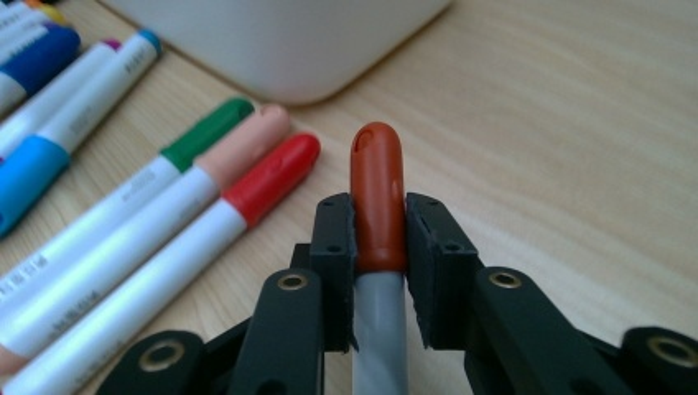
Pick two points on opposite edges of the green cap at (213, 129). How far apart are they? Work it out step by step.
Physical size ≈ 4.3 cm
Edge pixels: (171, 162), (248, 102)
Apparent size = √((248 - 171)² + (162 - 102)²) = 98 px
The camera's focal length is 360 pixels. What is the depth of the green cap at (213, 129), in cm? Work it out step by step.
Depth = focal length × physical size / apparent size = 360 × 4.3 / 98 = 15.8 cm
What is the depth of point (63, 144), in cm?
15.8
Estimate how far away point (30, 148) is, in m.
0.150
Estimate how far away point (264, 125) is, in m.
0.156
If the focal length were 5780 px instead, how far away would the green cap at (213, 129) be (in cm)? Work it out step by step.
Depth = focal length × physical size / apparent size = 5780 × 4.3 / 98 = 253.6 cm
